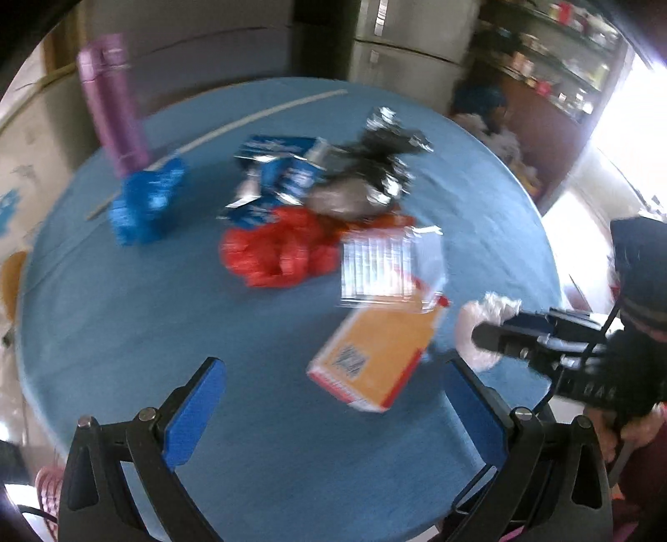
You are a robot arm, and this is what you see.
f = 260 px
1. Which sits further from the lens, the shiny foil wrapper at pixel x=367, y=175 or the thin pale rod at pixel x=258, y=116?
The thin pale rod.
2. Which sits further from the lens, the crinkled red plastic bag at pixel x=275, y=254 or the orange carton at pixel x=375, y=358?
The crinkled red plastic bag.
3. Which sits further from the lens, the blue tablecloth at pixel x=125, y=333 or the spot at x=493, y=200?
The spot at x=493, y=200.
